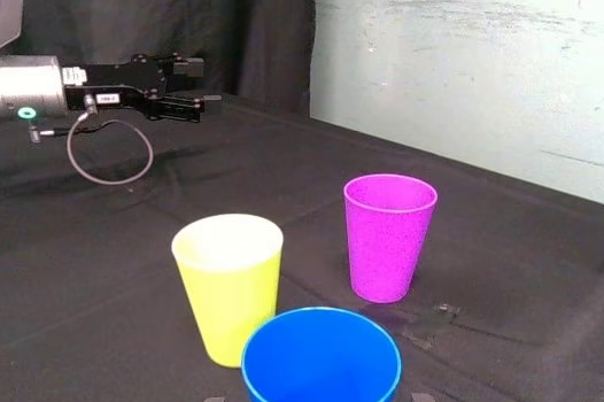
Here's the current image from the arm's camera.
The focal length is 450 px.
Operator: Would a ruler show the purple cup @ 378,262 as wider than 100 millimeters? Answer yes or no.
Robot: No.
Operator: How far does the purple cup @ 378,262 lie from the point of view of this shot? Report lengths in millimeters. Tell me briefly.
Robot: From where the picture was taken, the purple cup @ 378,262 is about 315 millimeters away.
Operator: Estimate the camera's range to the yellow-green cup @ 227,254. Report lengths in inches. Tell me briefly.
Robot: The distance from the camera to the yellow-green cup @ 227,254 is 11.5 inches.
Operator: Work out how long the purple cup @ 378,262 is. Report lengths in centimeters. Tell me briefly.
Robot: From one end to the other, the purple cup @ 378,262 is roughly 9.7 centimeters.
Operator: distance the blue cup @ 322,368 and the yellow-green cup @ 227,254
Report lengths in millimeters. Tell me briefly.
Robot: Measured in 3D, the distance from the blue cup @ 322,368 to the yellow-green cup @ 227,254 is 105 millimeters.
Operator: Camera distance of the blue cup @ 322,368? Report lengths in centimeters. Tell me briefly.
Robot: Along the camera's viewing axis, the blue cup @ 322,368 is 22.3 centimeters out.
